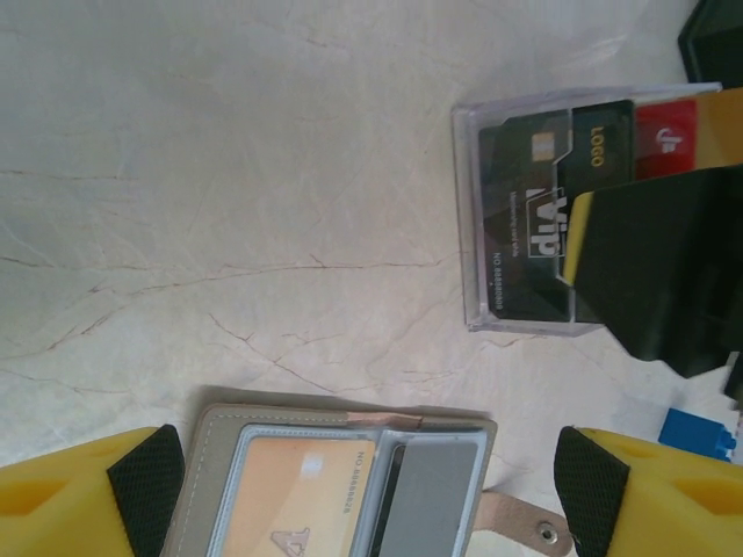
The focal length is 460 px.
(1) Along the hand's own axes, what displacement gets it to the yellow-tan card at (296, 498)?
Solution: 26mm to the left; 74mm down; 47mm forward
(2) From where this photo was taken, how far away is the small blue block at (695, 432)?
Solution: Approximately 368mm
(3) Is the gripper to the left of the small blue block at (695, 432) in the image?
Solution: Yes
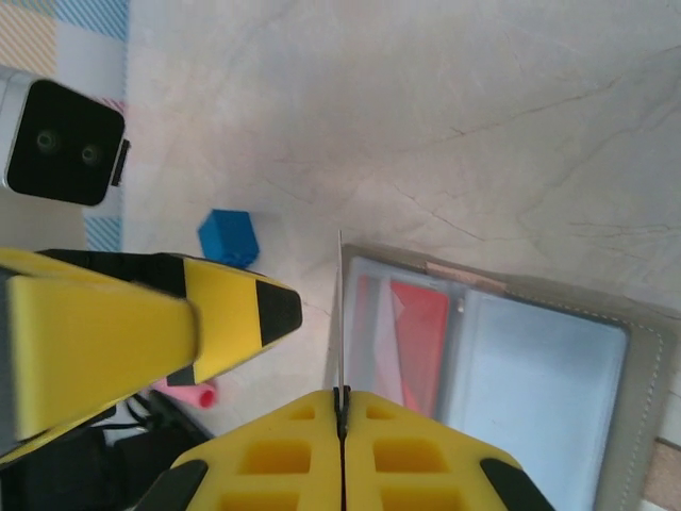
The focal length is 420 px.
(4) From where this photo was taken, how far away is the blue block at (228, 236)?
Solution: Approximately 312mm
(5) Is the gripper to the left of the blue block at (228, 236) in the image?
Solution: No
